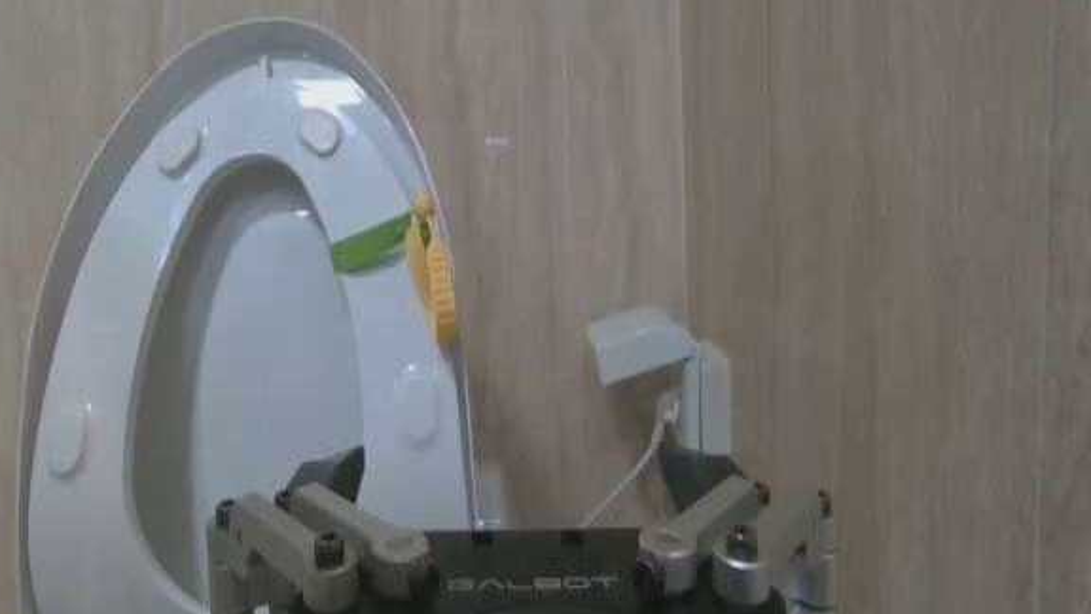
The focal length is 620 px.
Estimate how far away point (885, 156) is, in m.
0.421
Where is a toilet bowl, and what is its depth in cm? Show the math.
Position in the image: (233, 332)
Opposite edges: (27, 369), (463, 369)
Apparent span = 463 - 27 = 436 px
Actual span ≈ 37.9 cm
Distance from the camera = focal length · actual span / apparent span = 620 · 37.9 / 436 = 53.9 cm
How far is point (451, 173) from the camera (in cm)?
84.1
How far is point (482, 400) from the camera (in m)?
0.858
